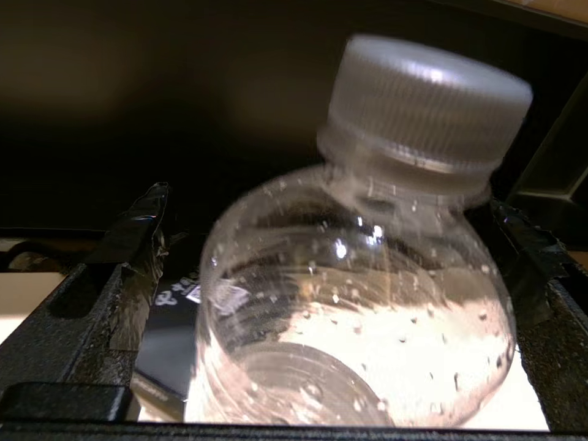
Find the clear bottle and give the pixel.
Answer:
(351, 294)

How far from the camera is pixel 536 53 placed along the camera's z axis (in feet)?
1.381

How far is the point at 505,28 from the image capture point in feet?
1.268

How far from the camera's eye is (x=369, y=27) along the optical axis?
0.390 meters

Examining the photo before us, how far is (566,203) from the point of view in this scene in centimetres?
74.5

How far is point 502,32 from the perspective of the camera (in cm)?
39.0

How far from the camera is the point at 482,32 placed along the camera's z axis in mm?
391

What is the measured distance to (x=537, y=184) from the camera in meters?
0.724

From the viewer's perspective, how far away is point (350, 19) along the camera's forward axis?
1.250 ft
